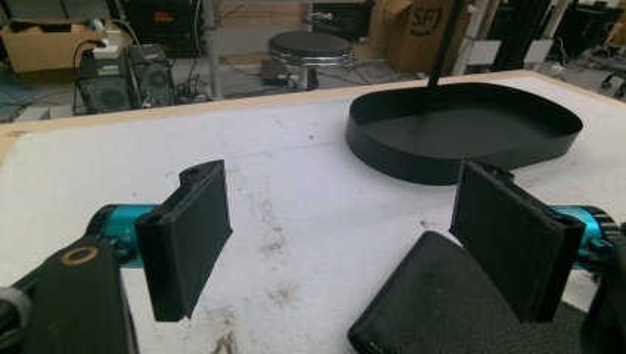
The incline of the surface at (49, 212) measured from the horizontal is 0 deg.
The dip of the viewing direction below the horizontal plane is 36 deg.
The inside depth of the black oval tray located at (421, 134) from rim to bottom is 2.9 cm.
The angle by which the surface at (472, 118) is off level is 1 deg.
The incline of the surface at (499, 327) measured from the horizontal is 4 deg.
